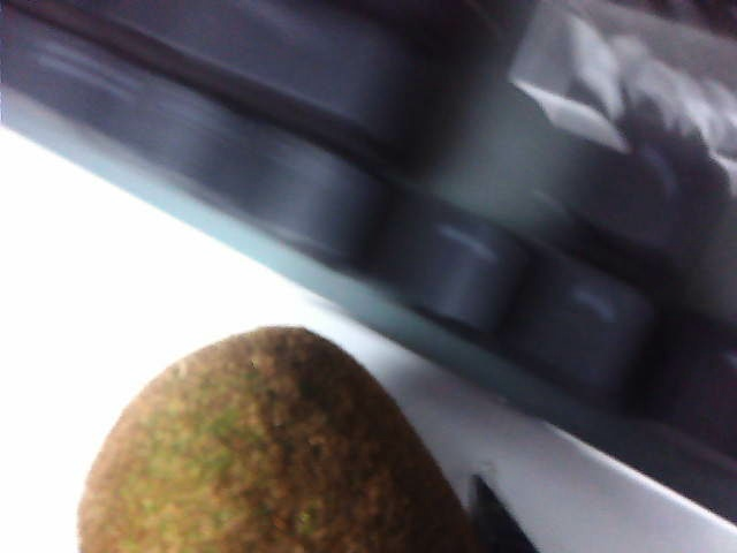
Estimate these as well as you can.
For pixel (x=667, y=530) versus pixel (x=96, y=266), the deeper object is pixel (x=96, y=266).
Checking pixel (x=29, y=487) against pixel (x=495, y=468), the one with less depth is pixel (x=495, y=468).
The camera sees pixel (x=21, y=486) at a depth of 15.2 centimeters.
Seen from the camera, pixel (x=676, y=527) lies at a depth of 11.2 centimeters.
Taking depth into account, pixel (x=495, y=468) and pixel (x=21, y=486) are 13.6 centimeters apart.
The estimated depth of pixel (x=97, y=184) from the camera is 15.4 centimeters.
